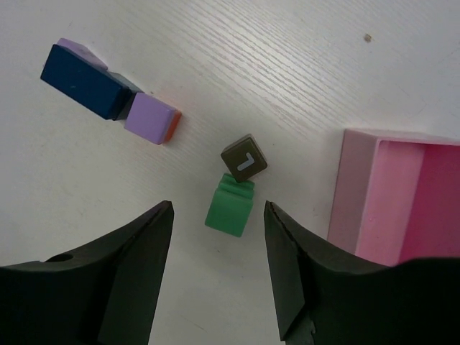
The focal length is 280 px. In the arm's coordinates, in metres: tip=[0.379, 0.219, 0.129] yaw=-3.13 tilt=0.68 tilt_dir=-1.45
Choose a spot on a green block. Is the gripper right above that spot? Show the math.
Green block: at (228, 212)
Where the gripper would land: (232, 174)
Error right in the image ≈ 0.000 m
Error up in the image ≈ -0.023 m
Image right, in the arm's axes = (cos(yaw), sin(yaw)) = (cos(-3.13), sin(-3.13)) = (-1.000, -0.012)
Image up, in the arm's axes = (-sin(yaw), cos(yaw)) = (0.012, -1.000)
Move = error right * image right + error up * image up = 0.000 * (-1.000, -0.012) + (-0.023) * (0.012, -1.000) = (0.000, 0.023) m
New position = tip + move = (0.379, 0.219) + (0.000, 0.023) = (0.379, 0.242) m
Length of the move = sqrt(0.000^2 + 0.023^2) = 0.023 m
Lined up (within 0.02 m)? 0.023 >= 0.02, so no
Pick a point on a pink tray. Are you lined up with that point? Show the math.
Pink tray: at (397, 206)
Where the gripper would land: (232, 174)
Error right in the image ≈ 0.150 m
Error up in the image ≈ -0.032 m
Image right, in the arm's axes = (cos(yaw), sin(yaw)) = (cos(-3.13), sin(-3.13)) = (-1.000, -0.012)
Image up, in the arm's axes = (-sin(yaw), cos(yaw)) = (0.012, -1.000)
Move = error right * image right + error up * image up = 0.150 * (-1.000, -0.012) + (-0.032) * (0.012, -1.000) = (-0.150, 0.030) m
New position = tip + move = (0.379, 0.219) + (-0.150, 0.030) = (0.229, 0.249) m
Length of the move = sqrt((-0.150)^2 + 0.030^2) = 0.153 m
Lined up (within 0.02 m)? 0.153 >= 0.02, so no
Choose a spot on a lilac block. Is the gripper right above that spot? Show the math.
Lilac block: at (77, 48)
Where the gripper would land: (232, 174)
Error right in the image ≈ -0.127 m
Error up in the image ≈ 0.100 m
Image right, in the arm's axes = (cos(yaw), sin(yaw)) = (cos(-3.13), sin(-3.13)) = (-1.000, -0.012)
Image up, in the arm's axes = (-sin(yaw), cos(yaw)) = (0.012, -1.000)
Move = error right * image right + error up * image up = -0.127 * (-1.000, -0.012) + 0.100 * (0.012, -1.000) = (0.128, -0.098) m
New position = tip + move = (0.379, 0.219) + (0.128, -0.098) = (0.507, 0.121) m
Length of the move = sqrt(0.128^2 + (-0.098)^2) = 0.161 m
Lined up (within 0.02 m)? 0.161 >= 0.02, so no
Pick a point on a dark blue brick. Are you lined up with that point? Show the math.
Dark blue brick: at (90, 85)
Where the gripper would land: (232, 174)
Error right in the image ≈ -0.106 m
Error up in the image ≈ 0.069 m
Image right, in the arm's axes = (cos(yaw), sin(yaw)) = (cos(-3.13), sin(-3.13)) = (-1.000, -0.012)
Image up, in the arm's axes = (-sin(yaw), cos(yaw)) = (0.012, -1.000)
Move = error right * image right + error up * image up = -0.106 * (-1.000, -0.012) + 0.069 * (0.012, -1.000) = (0.107, -0.068) m
New position = tip + move = (0.379, 0.219) + (0.107, -0.068) = (0.486, 0.151) m
Length of the move = sqrt(0.107^2 + (-0.068)^2) = 0.127 m
Lined up (within 0.02 m)? 0.127 >= 0.02, so no
